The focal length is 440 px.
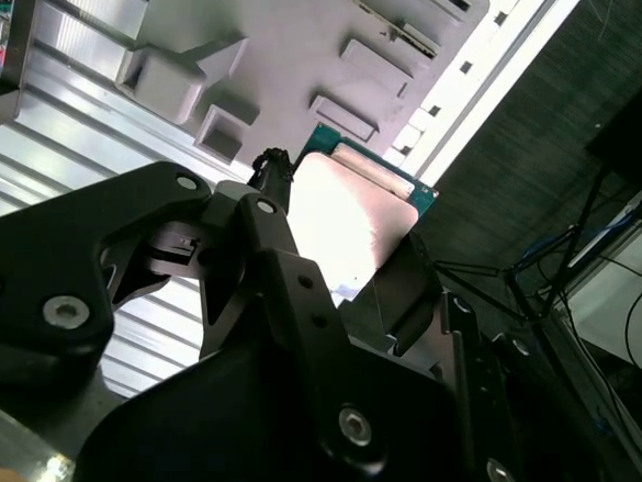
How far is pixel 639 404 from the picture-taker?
1609 mm

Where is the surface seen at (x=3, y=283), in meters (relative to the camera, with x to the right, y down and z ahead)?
(-0.046, 0.006, 0.062)

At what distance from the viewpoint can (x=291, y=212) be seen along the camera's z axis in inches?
5.69

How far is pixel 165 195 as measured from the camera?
0.097m

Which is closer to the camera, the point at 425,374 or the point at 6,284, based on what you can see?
the point at 6,284

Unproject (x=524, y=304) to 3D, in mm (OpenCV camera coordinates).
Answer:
(531, 167, 1145)

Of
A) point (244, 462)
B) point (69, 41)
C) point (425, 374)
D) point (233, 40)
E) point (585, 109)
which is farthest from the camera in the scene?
point (585, 109)

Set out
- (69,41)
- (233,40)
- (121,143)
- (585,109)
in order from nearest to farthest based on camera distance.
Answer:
1. (233,40)
2. (69,41)
3. (121,143)
4. (585,109)

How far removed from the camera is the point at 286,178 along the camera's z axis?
0.443ft

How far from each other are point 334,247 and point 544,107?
121.2 centimetres

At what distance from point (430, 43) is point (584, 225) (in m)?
1.070

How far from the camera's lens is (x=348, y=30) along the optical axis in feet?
1.066

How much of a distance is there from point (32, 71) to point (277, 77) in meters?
0.210

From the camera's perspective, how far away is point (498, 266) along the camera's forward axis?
1417 mm

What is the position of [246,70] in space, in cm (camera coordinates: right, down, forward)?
(-5.9, -13.5, 34.3)

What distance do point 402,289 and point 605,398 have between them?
1.153 meters

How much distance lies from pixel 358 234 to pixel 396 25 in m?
0.237

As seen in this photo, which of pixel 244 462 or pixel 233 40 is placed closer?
pixel 244 462

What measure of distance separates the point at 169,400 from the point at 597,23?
4.299 feet

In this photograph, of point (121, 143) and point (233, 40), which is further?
point (121, 143)

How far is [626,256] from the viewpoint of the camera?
4.017ft

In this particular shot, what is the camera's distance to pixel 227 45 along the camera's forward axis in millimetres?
287

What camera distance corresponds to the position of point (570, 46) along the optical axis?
107.0cm
